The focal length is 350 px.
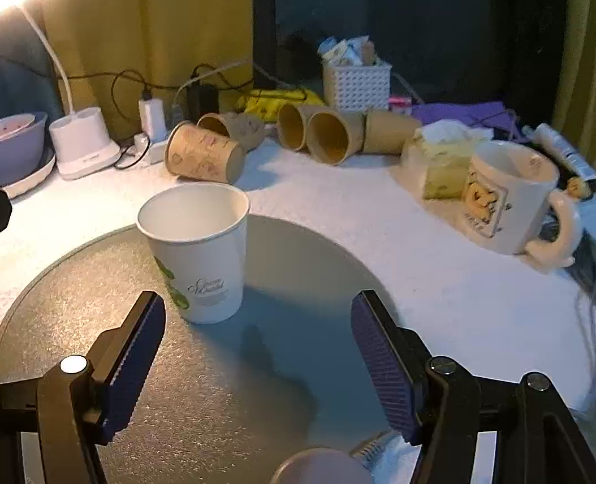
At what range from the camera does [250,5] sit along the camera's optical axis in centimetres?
44.6

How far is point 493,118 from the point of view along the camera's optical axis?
516 mm

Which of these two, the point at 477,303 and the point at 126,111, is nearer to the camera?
the point at 477,303

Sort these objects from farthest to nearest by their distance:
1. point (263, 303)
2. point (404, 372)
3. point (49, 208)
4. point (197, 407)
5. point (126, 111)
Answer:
point (126, 111) > point (49, 208) > point (263, 303) > point (197, 407) > point (404, 372)

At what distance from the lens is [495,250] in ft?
1.006

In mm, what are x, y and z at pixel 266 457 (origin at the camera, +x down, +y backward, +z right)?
(119, -164, -13)

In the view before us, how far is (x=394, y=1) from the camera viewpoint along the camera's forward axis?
26.79 inches

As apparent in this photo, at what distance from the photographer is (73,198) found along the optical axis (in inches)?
14.95

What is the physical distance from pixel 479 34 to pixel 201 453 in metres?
1.249

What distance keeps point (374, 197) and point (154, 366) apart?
0.295 metres

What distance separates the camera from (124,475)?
0.143 metres

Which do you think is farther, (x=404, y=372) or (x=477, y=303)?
(x=477, y=303)

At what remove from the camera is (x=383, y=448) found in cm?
16.8

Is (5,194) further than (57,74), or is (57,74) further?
(57,74)

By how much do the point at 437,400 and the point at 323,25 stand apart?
2.381 feet

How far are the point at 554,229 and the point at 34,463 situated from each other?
1.569 feet

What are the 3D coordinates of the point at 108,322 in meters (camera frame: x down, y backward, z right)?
(0.065, -0.233, -0.141)

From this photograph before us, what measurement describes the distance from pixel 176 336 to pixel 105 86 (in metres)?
0.436

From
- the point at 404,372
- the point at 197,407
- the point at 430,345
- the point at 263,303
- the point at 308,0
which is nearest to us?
the point at 404,372

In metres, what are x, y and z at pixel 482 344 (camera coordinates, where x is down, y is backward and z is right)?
(0.079, -0.228, 0.139)

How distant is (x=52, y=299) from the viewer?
9.50 inches

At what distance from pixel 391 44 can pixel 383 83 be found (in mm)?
344

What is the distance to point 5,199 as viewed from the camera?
0.089 metres
